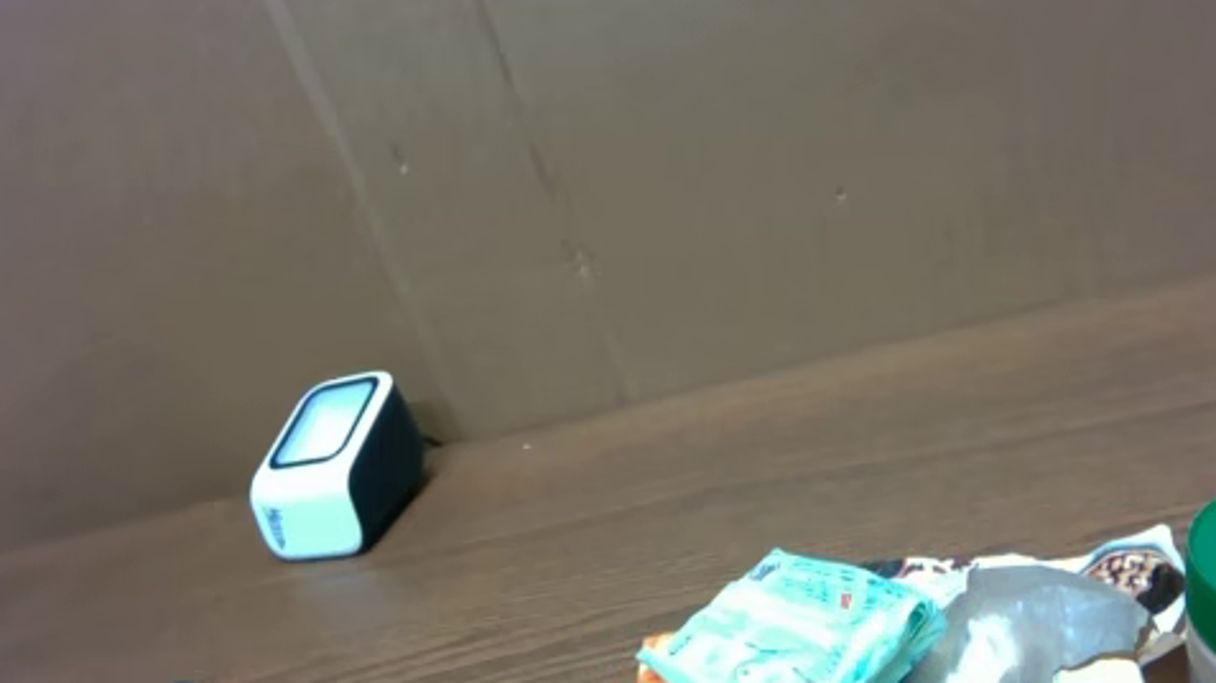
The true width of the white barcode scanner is 14.0cm.
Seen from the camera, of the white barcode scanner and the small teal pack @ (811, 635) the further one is the white barcode scanner.
